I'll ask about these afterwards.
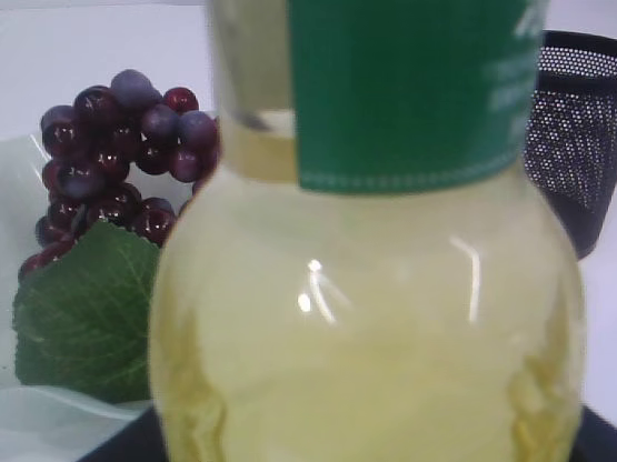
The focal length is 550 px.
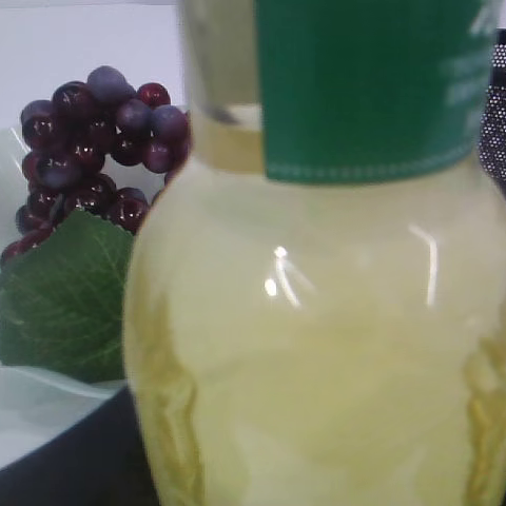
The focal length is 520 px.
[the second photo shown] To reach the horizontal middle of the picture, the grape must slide right.
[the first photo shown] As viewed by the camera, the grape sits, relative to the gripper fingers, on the left.
